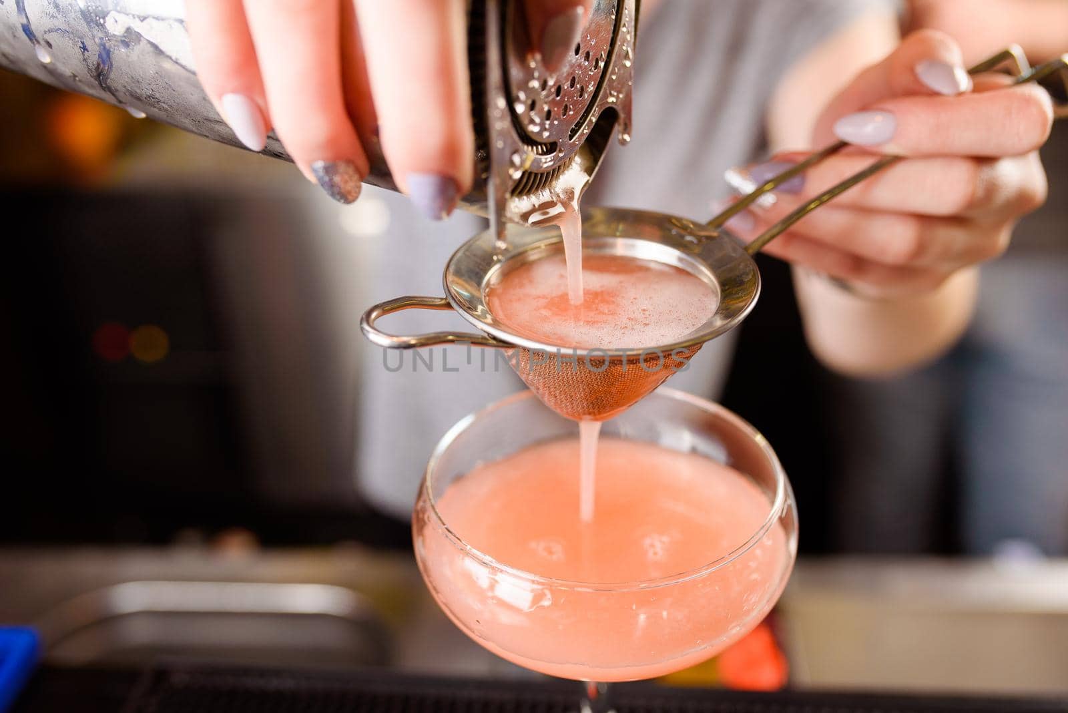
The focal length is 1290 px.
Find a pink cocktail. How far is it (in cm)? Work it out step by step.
Position in the image: (622, 561)
Opposite edges: (416, 536), (795, 536)
Size in pixels = 795 − 416 = 379 px
Real size ≈ 10.2 cm
Distance = focal length × real size ÷ size in pixels = 1290 × 10.2 ÷ 379 = 34.7 cm
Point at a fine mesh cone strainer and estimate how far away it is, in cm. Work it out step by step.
Position in the image: (569, 365)
Opposite edges: (364, 333), (758, 285)
Size in pixels = √((758 − 364)² + (333 − 285)²) = 397 px
Real size ≈ 10.0 cm
Distance = focal length × real size ÷ size in pixels = 1290 × 10.0 ÷ 397 = 32.5 cm
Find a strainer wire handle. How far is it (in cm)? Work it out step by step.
Position in the image: (419, 338)
Opposite edges: (361, 317), (514, 345)
Size in pixels = √((514 − 361)² + (345 − 317)²) = 156 px
Real size ≈ 3.6 cm
Distance = focal length × real size ÷ size in pixels = 1290 × 3.6 ÷ 156 = 29.8 cm
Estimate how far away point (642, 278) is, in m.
0.34
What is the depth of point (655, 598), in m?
0.32
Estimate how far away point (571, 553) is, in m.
0.34
